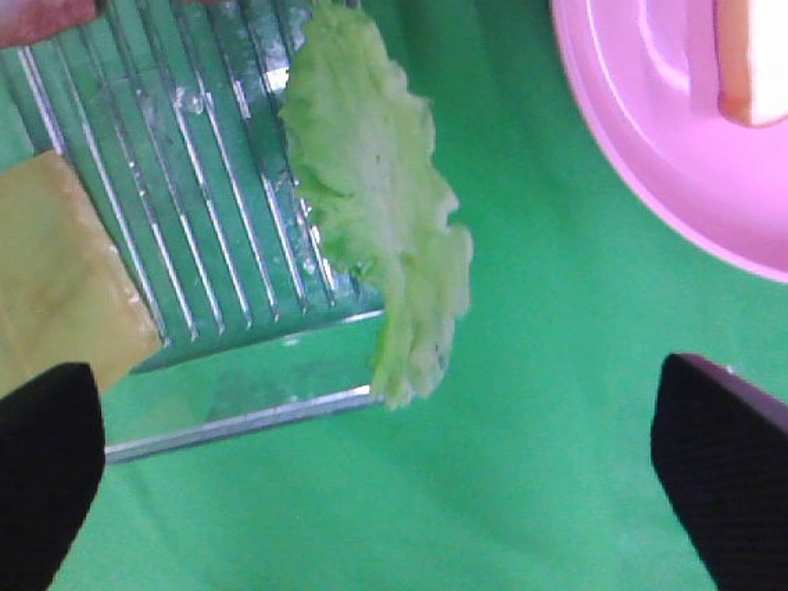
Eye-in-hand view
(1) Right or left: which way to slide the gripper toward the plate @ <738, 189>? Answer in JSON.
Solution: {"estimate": "right"}
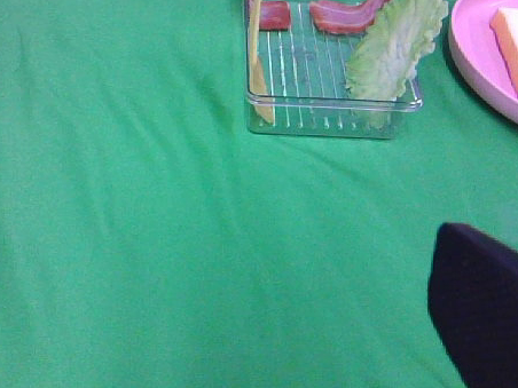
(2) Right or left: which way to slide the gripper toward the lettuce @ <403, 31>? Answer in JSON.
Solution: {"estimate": "right"}
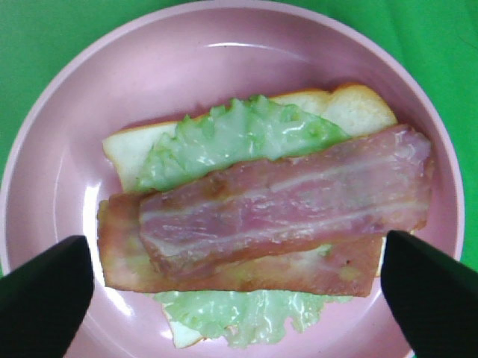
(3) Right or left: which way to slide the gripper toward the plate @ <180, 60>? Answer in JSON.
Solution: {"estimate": "left"}
